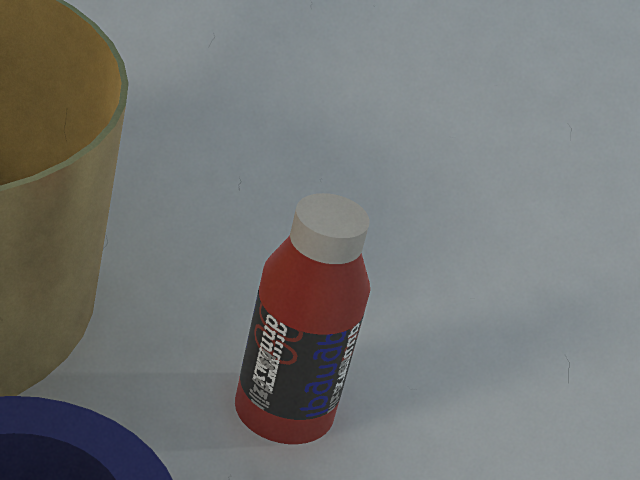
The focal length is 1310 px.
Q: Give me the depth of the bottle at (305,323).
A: approx. 0.528 m
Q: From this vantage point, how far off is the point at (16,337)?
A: approx. 0.535 m
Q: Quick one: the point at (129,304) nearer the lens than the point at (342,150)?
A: yes
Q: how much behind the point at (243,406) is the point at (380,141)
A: approx. 0.215 m
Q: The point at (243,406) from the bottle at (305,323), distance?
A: approx. 0.063 m
